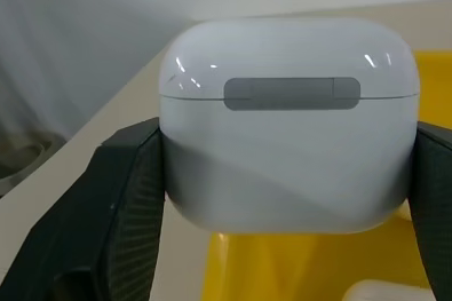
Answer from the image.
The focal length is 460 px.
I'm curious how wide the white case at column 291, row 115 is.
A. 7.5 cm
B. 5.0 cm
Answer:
B. 5.0 cm
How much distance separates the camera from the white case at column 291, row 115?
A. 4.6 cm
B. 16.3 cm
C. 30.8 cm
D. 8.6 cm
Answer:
D. 8.6 cm
